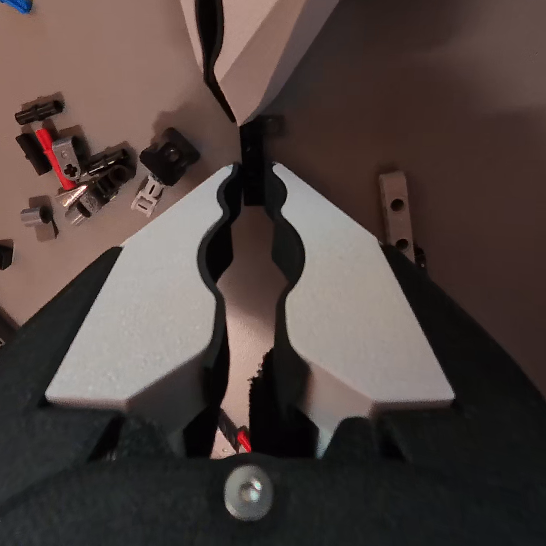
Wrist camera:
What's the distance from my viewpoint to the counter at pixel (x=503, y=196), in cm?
15.6 cm.
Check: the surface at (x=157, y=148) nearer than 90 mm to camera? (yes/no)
No.
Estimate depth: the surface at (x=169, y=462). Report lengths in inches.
2.2 in.
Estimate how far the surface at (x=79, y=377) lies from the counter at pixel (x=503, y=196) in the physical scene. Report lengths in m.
0.154 m.
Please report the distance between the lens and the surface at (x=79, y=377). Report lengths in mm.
69 mm.
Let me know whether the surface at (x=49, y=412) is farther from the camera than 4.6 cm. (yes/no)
Yes.
